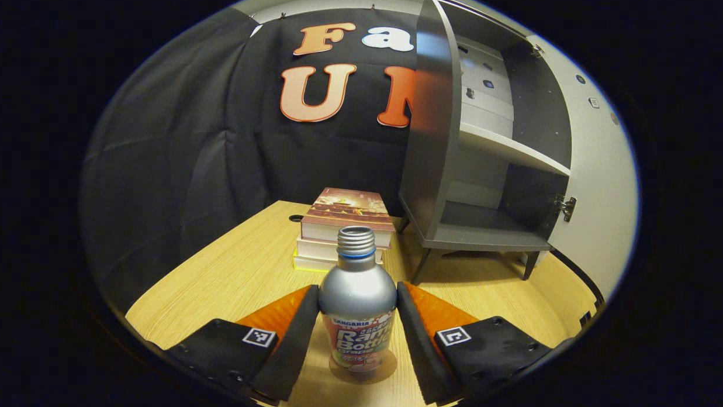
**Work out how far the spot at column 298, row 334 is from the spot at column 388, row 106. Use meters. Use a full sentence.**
Measured in 3D, the distance from the spot at column 298, row 334 to the spot at column 388, row 106 is 0.73 m.

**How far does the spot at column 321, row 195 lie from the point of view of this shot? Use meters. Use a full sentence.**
Looking through the camera, the spot at column 321, row 195 is about 0.49 m away.

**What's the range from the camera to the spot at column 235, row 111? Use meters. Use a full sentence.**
From the lens, the spot at column 235, row 111 is about 0.63 m away.

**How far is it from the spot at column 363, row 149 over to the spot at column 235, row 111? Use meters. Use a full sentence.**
As the crow flies, the spot at column 363, row 149 to the spot at column 235, row 111 is 0.66 m.

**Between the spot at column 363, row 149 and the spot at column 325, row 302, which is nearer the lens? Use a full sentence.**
Of the spot at column 325, row 302 and the spot at column 363, row 149, the camera is closer to the spot at column 325, row 302.

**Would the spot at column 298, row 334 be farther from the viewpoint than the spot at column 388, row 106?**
No

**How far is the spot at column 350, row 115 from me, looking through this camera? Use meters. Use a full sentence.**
The distance from the camera to the spot at column 350, row 115 is 0.64 m.

